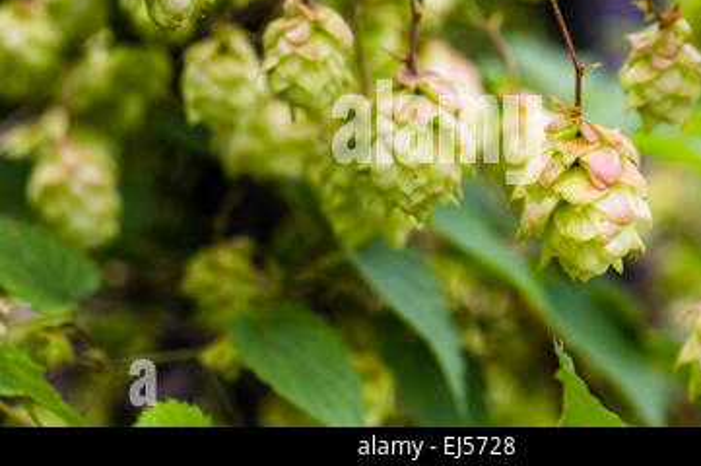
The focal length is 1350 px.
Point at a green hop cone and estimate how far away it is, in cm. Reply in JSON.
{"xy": [583, 197], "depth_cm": 27.9}
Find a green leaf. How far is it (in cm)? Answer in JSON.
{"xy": [416, 303], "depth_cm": 39.0}
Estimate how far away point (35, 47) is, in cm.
43.0
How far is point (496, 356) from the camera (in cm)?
48.9
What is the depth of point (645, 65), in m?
0.32
